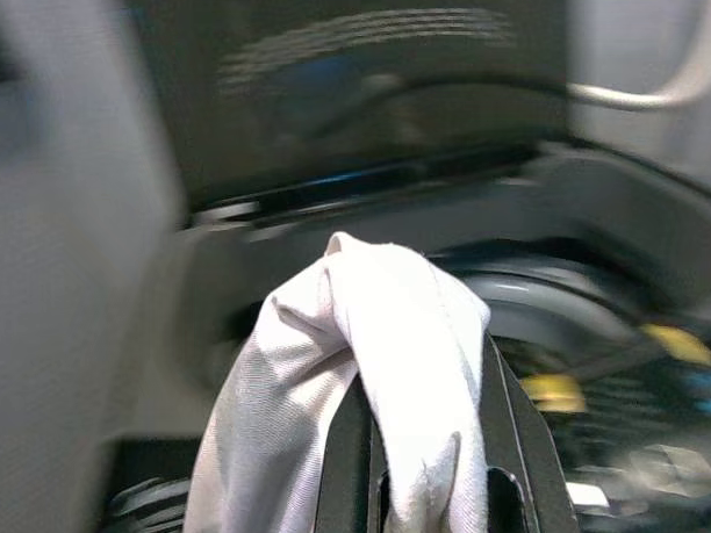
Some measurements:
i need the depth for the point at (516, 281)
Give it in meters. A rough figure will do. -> About 0.52 m from the camera.
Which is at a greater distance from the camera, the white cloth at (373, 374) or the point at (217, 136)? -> It would be the point at (217, 136).
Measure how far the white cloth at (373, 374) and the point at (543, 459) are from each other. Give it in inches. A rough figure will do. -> Straight line: 1 in.
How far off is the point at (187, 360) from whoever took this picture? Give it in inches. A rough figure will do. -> 14 in, roughly.
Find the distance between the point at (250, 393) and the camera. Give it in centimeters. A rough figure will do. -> 10 cm from the camera.
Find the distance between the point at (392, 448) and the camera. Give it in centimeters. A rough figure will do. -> Looks like 7 cm.
